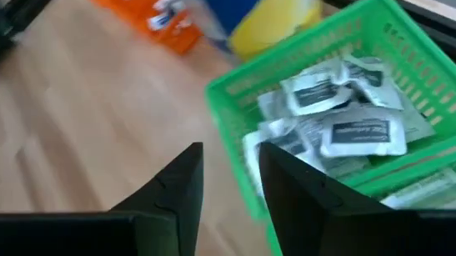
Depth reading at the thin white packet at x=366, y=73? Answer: ~208 mm
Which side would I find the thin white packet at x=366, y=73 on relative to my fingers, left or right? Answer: Right
